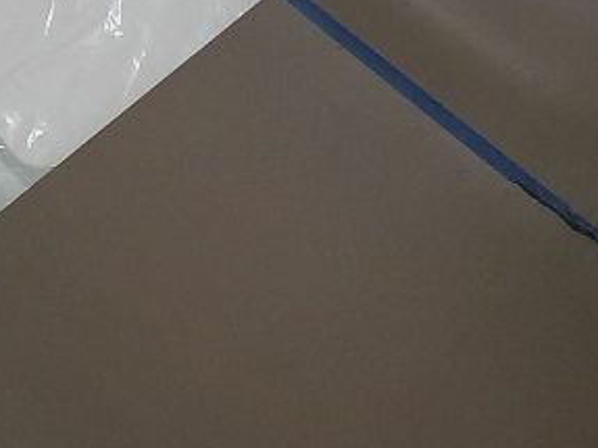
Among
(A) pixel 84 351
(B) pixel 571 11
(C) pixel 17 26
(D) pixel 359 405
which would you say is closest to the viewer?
(D) pixel 359 405

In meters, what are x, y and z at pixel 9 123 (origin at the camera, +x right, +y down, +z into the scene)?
(-0.216, -0.075, 0.718)

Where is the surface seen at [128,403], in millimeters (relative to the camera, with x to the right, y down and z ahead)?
(-89, 93, 506)

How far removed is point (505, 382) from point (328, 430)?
0.296ft

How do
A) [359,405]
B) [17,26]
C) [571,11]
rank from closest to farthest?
1. [359,405]
2. [571,11]
3. [17,26]

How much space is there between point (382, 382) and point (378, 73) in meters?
0.184

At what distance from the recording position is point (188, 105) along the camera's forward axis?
1.894 feet

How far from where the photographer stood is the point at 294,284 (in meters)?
0.519

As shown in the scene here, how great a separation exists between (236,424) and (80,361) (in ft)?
0.308

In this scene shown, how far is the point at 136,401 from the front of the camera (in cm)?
50.6

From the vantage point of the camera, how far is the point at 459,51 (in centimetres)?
56.3

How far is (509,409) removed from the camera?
474 millimetres

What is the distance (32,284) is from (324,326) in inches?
6.62

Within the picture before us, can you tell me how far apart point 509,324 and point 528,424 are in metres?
0.051

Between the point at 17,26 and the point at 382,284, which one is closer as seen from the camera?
the point at 382,284

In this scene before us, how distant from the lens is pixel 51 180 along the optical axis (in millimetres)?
572

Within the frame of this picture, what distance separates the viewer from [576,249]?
501 mm

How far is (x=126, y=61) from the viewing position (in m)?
0.726

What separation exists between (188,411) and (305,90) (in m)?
0.197

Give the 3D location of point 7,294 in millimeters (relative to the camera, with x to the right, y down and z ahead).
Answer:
(-164, 40, 544)

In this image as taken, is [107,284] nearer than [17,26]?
Yes

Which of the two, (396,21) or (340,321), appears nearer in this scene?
(340,321)

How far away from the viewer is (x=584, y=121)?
531 millimetres
